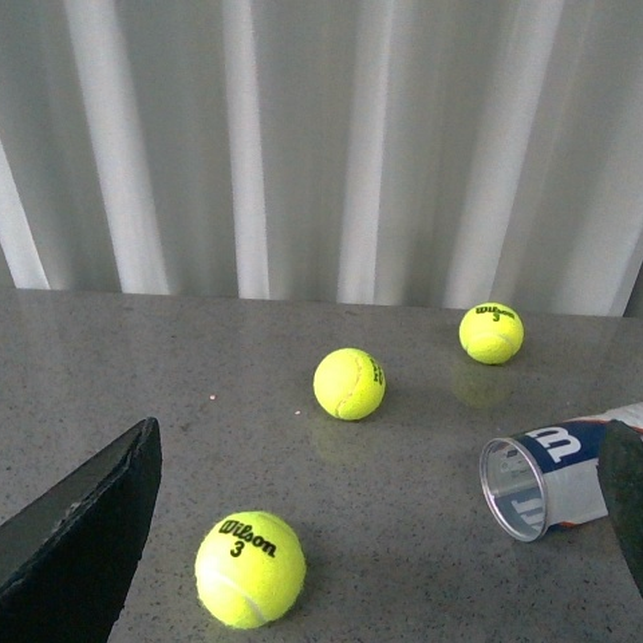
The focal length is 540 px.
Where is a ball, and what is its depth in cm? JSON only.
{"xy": [251, 563], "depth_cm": 31.3}
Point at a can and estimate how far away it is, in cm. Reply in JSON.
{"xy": [539, 472], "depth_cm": 34.7}
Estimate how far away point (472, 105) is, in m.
0.59
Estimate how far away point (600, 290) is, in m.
0.69
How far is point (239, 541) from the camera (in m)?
0.32
